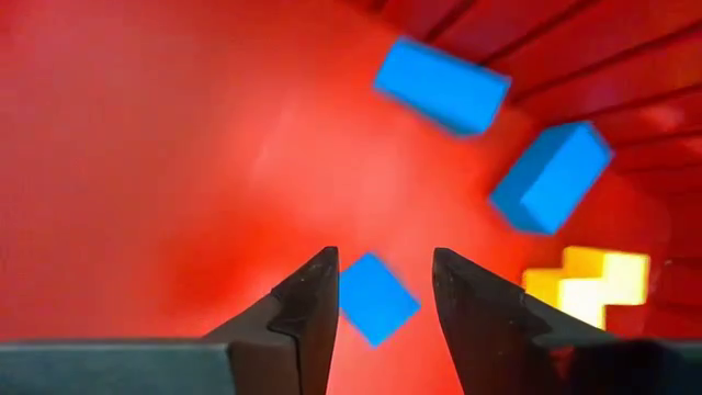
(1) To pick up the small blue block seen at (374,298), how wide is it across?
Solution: The real width of the small blue block seen at (374,298) is roughly 1.5 inches.
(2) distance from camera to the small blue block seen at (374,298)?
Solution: Measured from the camera, the small blue block seen at (374,298) is 6.9 inches away.
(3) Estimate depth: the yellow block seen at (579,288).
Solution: The yellow block seen at (579,288) lies at roughly 7.8 inches from the camera.
